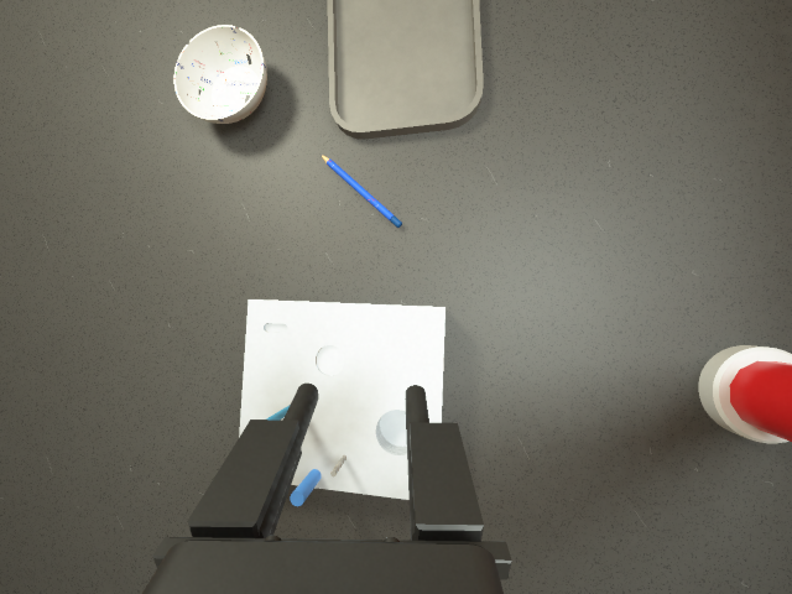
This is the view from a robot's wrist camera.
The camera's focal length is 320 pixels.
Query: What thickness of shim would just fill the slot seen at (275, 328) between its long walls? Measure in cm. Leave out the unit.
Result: 1
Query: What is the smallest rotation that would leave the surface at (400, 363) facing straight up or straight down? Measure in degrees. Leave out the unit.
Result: 0
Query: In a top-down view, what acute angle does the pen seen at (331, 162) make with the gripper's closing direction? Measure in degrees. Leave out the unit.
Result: 42
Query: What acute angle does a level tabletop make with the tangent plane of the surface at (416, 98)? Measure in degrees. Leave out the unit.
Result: 0
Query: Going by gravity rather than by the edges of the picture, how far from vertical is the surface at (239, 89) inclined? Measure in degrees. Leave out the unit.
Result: 90
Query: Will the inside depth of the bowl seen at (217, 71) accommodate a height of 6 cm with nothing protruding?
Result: No.
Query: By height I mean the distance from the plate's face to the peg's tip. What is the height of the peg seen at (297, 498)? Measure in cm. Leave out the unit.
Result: 4
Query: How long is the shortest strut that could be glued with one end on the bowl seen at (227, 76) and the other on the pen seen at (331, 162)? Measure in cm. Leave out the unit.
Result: 9
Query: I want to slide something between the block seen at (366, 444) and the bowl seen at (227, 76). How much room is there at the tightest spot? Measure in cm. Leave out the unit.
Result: 22
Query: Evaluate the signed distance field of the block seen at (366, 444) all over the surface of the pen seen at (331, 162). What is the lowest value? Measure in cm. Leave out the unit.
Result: 9
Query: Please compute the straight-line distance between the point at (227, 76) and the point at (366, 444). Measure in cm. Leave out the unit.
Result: 48
